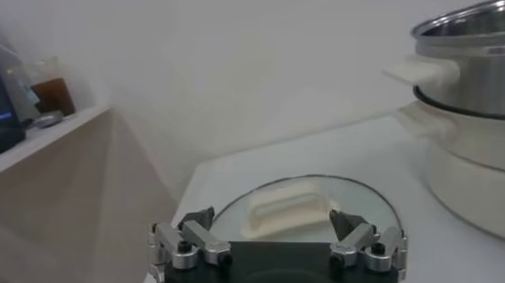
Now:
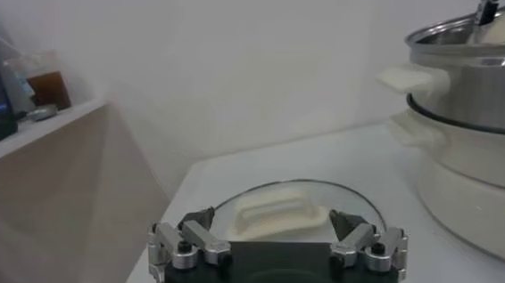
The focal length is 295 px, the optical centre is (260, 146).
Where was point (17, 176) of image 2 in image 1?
[23, 184]
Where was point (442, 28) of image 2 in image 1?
[446, 19]
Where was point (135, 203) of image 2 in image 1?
[142, 206]
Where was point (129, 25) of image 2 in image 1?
[131, 29]
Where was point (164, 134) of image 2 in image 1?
[169, 136]
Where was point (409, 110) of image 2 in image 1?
[417, 102]
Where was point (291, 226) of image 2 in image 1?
[304, 221]
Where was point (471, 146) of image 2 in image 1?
[481, 134]
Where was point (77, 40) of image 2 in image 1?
[78, 46]
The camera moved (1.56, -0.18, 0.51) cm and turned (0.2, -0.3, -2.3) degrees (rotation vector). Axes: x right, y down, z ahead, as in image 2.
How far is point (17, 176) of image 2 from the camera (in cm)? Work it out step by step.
In image 1: (23, 184)
Lens distortion: small
Corrected for the turn = (23, 184) rotated by (-0.2, 0.3, 2.3) degrees = (24, 175)
Shift in x = 24 - 17 = 7 px, too small to triangulate
Depth ~ 79.4 cm
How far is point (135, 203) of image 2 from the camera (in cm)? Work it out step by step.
In image 1: (142, 206)
Lens distortion: small
Corrected for the turn = (142, 206) rotated by (-0.2, 0.3, 2.3) degrees = (141, 202)
Shift in x = 141 - 135 = 6 px, too small to triangulate
Depth ~ 80.4 cm
